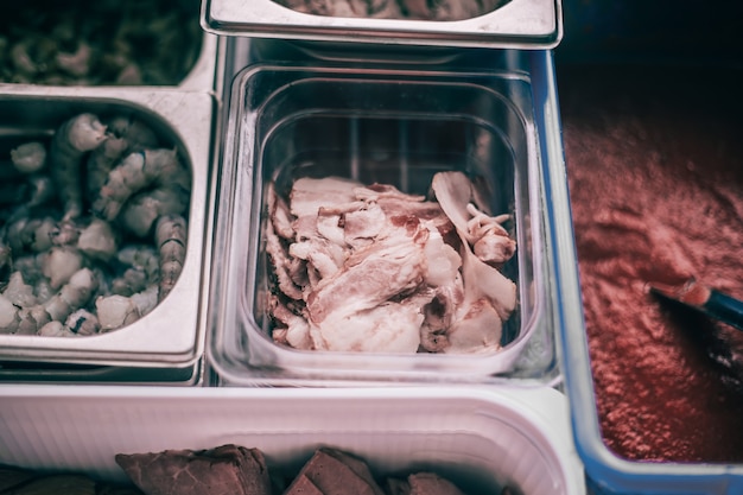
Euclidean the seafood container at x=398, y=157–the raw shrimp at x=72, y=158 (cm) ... 17
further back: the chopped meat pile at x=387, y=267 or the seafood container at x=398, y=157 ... seafood container
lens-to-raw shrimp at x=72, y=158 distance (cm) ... 46
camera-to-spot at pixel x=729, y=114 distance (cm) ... 54
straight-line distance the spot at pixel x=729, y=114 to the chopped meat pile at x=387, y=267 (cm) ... 24
